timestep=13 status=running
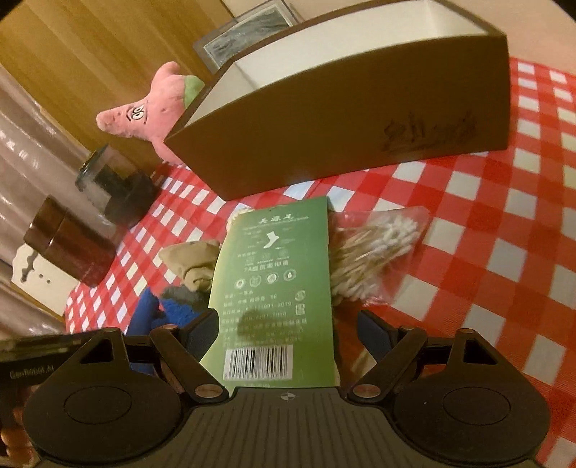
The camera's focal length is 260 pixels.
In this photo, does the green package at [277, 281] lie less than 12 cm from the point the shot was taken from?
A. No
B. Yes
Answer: A
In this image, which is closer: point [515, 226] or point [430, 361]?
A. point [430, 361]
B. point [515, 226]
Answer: A
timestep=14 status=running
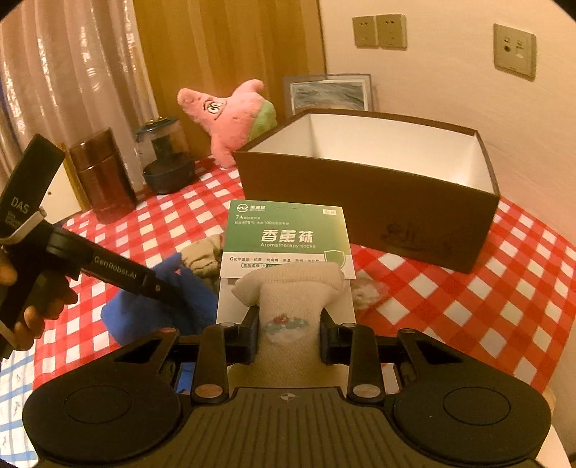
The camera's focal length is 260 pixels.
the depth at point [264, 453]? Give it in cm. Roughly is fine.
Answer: 4 cm
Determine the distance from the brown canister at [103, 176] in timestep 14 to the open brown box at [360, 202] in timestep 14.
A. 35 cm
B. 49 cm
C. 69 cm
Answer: B
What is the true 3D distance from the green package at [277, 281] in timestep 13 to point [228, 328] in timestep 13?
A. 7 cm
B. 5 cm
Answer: B
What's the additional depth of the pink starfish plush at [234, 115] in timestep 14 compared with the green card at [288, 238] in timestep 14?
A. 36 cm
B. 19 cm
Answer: A
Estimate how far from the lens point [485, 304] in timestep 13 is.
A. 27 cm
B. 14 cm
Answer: B
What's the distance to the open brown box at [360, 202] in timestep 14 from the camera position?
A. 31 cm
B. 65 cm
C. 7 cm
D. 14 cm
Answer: A
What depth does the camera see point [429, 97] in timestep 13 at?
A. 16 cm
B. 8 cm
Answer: A
